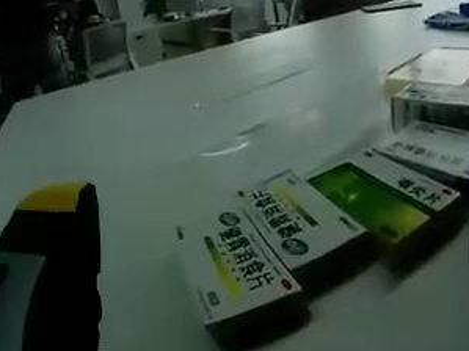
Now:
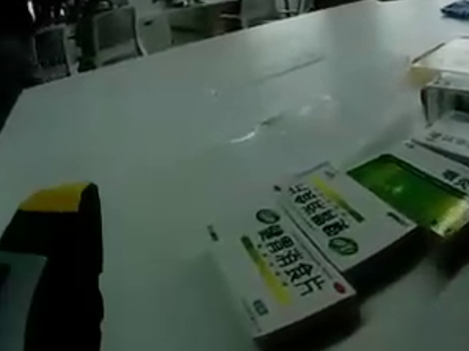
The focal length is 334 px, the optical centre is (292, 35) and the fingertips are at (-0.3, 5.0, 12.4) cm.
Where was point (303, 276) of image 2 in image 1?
[255, 273]
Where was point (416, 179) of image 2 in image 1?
[371, 187]
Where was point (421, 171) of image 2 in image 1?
[377, 179]
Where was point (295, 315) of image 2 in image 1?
[244, 306]
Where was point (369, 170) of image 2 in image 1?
[328, 177]
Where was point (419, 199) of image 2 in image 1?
[372, 206]
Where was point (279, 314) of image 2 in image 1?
[230, 305]
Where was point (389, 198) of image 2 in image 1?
[344, 204]
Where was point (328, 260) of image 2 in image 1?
[279, 259]
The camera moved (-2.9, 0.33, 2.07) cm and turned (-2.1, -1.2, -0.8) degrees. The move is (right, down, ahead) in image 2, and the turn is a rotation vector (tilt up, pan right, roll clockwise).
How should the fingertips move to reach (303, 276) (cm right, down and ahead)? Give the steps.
In image 1: (255, 273)
Lens distortion: too large to triangulate
Depth by eye ≈ 15.9 cm
Right of the camera ≈ 0.6 cm
Down from the camera ≈ 14.3 cm
From the fingertips = (right, down, depth) − fingertips = (0.6, 14.3, 15.9) − (-0.3, 5.0, 12.4) = (0.9, 9.3, 3.5) cm
Would closing now pinch that exact spot? no
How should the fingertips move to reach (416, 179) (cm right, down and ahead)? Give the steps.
In image 1: (371, 187)
Lens distortion: too large to triangulate
Depth by eye ≈ 23.5 cm
Right of the camera ≈ 9.9 cm
Down from the camera ≈ 11.5 cm
From the fingertips = (right, down, depth) − fingertips = (9.9, 11.5, 23.5) − (-0.3, 5.0, 12.4) = (10.2, 6.5, 11.1) cm
Would closing now pinch that exact spot? no
